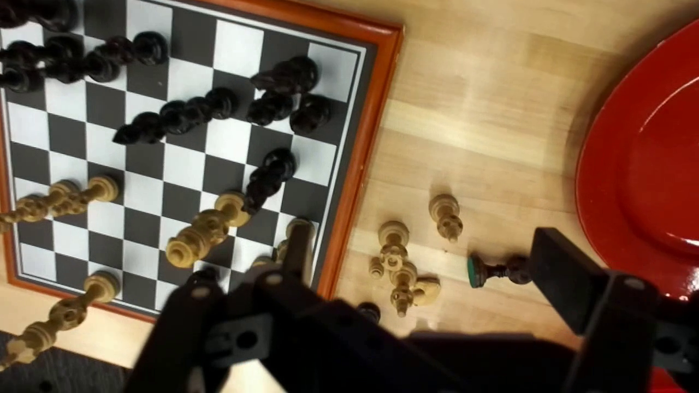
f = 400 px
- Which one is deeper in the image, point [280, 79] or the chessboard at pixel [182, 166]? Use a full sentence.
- When the chessboard at pixel [182, 166] and point [280, 79] are compared by camera distance, the farther is the chessboard at pixel [182, 166].
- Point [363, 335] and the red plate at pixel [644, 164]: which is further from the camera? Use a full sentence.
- Between point [363, 335] and the red plate at pixel [644, 164], the more distant from the lens is the red plate at pixel [644, 164].
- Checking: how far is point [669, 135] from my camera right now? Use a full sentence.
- As far as I can tell, point [669, 135] is 33.0 cm from the camera.
